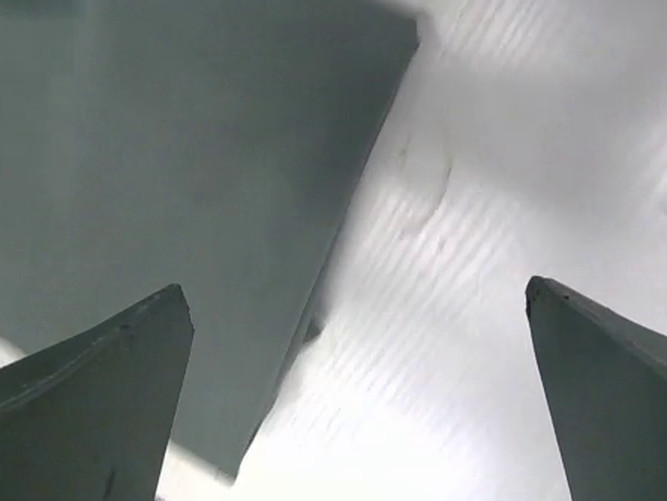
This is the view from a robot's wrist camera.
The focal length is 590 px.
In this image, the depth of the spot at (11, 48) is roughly 10 in.
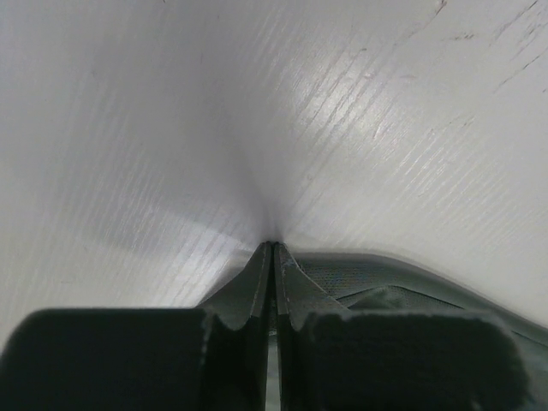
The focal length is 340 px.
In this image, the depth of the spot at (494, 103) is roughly 5 in.
